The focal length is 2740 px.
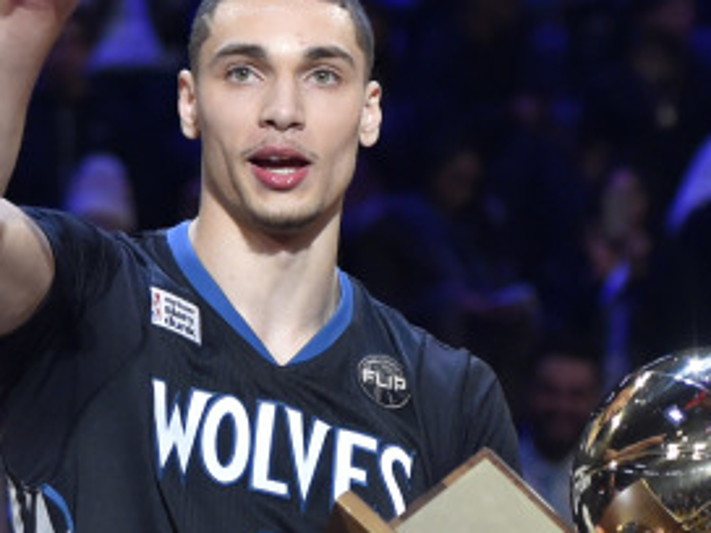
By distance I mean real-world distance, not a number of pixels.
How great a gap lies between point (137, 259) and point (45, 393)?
234 mm

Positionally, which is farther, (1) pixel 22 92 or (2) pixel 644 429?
(2) pixel 644 429

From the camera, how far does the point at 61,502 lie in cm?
320

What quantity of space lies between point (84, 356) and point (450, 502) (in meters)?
0.54

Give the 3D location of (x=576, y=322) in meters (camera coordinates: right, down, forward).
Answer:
(0.66, 0.17, 8.19)

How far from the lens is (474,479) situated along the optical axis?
9.90 ft

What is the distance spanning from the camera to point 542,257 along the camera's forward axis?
28.1ft

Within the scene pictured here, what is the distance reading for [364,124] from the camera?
11.5 ft

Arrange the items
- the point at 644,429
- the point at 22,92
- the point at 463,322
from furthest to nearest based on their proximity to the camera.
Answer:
1. the point at 463,322
2. the point at 644,429
3. the point at 22,92

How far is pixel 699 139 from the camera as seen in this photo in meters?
8.82

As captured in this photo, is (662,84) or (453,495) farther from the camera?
(662,84)

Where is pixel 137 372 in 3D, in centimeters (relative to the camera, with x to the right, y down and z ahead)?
(-26, 13, 327)

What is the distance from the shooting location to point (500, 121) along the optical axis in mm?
8931

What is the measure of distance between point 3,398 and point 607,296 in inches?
192

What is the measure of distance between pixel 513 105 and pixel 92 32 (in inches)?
60.7

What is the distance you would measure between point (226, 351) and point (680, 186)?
5.50m

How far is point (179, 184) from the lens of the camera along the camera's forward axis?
28.8 feet

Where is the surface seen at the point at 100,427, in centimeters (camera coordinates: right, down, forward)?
(-30, 19, 323)

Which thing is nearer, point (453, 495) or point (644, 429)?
point (453, 495)

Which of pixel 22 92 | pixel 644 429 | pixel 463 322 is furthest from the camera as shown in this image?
pixel 463 322

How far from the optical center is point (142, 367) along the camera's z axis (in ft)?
10.7

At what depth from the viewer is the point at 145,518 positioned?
10.5 ft

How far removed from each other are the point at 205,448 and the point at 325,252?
324 millimetres
